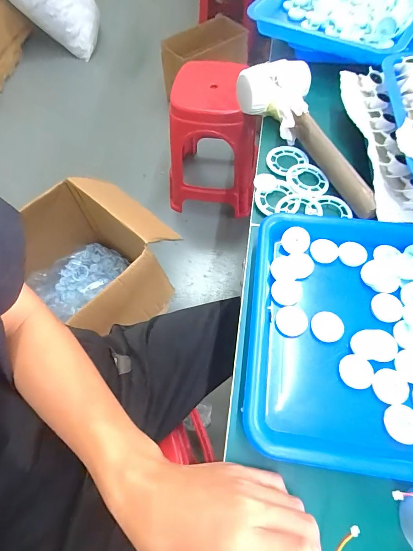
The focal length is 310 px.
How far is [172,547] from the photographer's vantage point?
207 millimetres

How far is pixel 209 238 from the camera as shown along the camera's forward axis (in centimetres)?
142.2

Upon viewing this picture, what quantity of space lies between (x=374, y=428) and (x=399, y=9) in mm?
671

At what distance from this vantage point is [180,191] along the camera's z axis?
126.3cm

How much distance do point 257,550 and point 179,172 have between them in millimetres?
1178

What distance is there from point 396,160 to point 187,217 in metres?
1.013

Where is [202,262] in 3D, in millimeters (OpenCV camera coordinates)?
(-15, -50, 1222)

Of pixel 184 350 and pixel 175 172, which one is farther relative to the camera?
pixel 175 172

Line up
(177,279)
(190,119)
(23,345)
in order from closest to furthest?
(23,345)
(190,119)
(177,279)

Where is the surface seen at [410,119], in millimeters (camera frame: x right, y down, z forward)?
(244, -186, 368)

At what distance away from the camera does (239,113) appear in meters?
0.946

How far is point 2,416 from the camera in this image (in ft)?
1.017

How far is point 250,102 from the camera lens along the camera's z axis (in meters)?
0.445

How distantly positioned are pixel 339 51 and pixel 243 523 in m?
0.652

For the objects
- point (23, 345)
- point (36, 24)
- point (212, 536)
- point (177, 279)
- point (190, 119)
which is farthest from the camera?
point (36, 24)

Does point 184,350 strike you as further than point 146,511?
Yes

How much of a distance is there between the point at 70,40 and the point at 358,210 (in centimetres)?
222.0

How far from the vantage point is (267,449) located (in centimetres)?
25.7

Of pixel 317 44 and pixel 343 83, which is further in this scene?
pixel 317 44

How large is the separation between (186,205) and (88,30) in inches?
53.18

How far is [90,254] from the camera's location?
1.092 m

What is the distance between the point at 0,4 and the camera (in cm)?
167.9

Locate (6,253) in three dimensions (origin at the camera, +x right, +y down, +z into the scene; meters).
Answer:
(-0.202, -0.022, 0.312)
